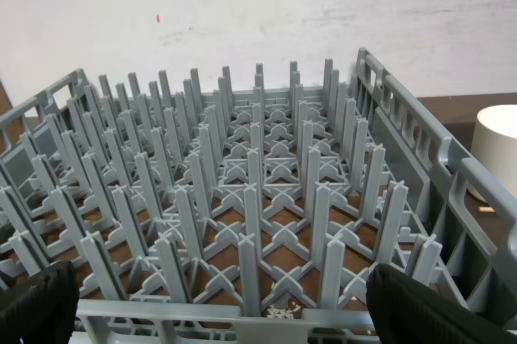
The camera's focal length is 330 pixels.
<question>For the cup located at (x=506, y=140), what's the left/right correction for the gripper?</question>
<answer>right: 249 mm</answer>
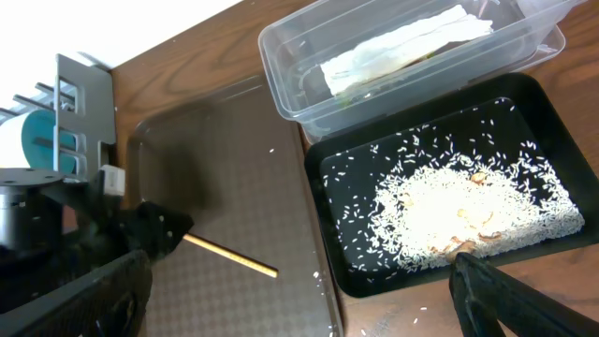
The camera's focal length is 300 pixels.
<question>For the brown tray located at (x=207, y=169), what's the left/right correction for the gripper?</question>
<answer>left: 141 mm</answer>
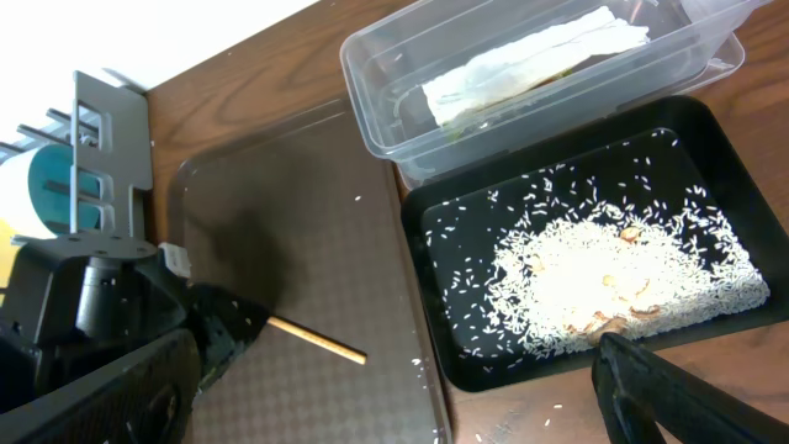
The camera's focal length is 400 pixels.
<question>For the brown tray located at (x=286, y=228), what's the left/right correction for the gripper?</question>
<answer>left: 123 mm</answer>
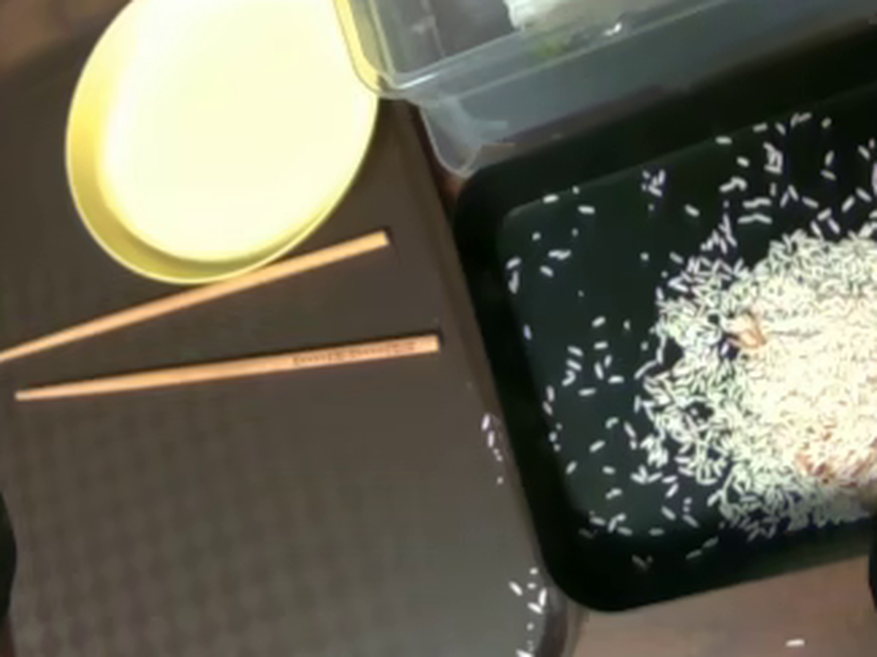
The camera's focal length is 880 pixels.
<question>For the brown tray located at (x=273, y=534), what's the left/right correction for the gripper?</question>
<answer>left: 76 mm</answer>
